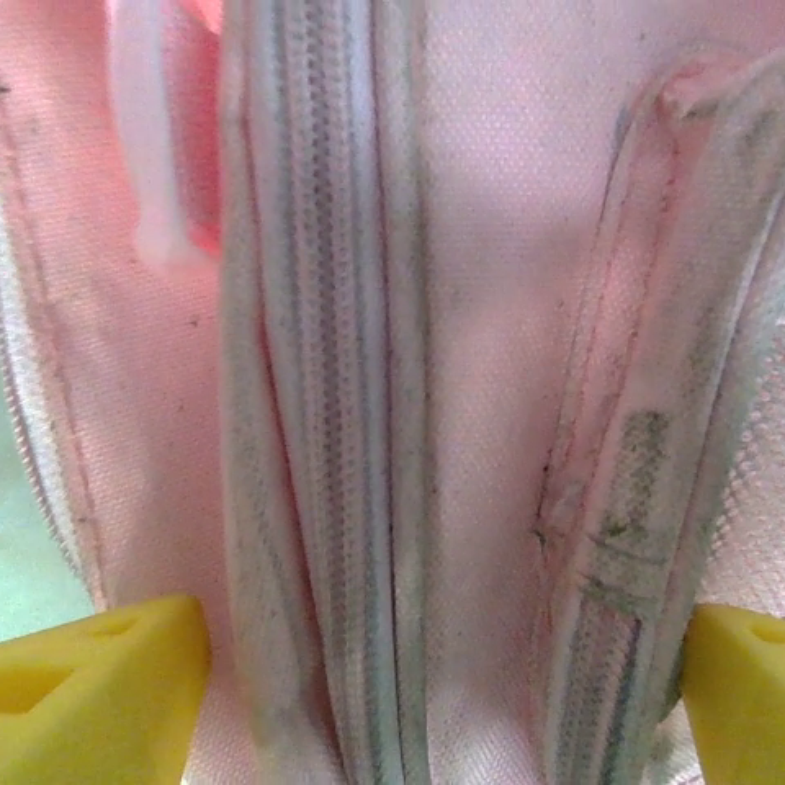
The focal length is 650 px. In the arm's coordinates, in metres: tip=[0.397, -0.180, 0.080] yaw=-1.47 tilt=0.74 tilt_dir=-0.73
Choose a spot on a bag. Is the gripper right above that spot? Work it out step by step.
Bag: pixel (569, 303)
Going straight down, the gripper lands at: (442, 632)
Offset right in the image: about 0.007 m
Offset up in the image: about 0.047 m
Image right, in the arm's axes = (cos(yaw), sin(yaw)) = (cos(-1.47), sin(-1.47)) = (0.101, -0.995)
Image up, in the arm's axes = (-sin(yaw), cos(yaw)) = (0.995, 0.101)
Move = offset right * image right + offset up * image up = 0.007 * (0.101, -0.995) + 0.047 * (0.995, 0.101) = (0.047, -0.002) m
Goal = tip + move = (0.397, -0.180) + (0.047, -0.002) = (0.444, -0.182) m
Distance to move = sqrt(0.047^2 + (-0.002)^2) = 0.047 m
Lined up (within 0.02 m)? 0.047 >= 0.02, so no
